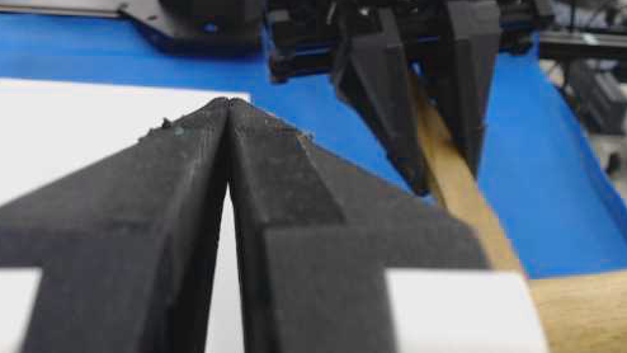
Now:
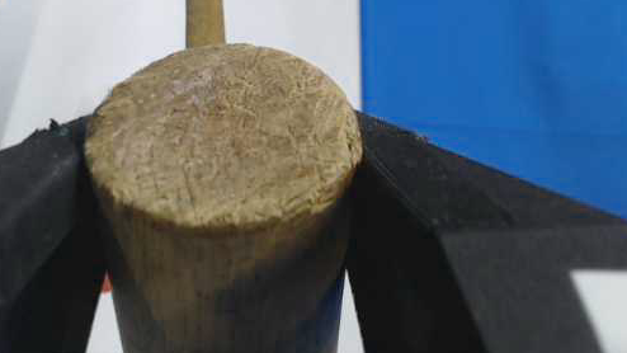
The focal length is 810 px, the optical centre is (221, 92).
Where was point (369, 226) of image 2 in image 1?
on the gripper
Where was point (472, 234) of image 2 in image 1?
on the gripper
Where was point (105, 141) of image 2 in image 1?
moved
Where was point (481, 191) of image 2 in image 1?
on the gripper
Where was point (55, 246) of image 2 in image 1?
on the gripper
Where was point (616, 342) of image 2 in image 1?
on the gripper
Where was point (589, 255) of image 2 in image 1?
on the gripper
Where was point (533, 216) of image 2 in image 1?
on the gripper
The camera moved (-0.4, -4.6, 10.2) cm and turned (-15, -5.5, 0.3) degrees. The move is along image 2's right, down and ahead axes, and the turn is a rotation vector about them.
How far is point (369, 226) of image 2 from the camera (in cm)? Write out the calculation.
In image 1: it moves with the camera, so can't triangulate
Depth by eye: about 12.5 cm
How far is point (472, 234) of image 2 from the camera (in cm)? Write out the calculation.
In image 1: it moves with the camera, so can't triangulate
Depth by eye: about 9.3 cm
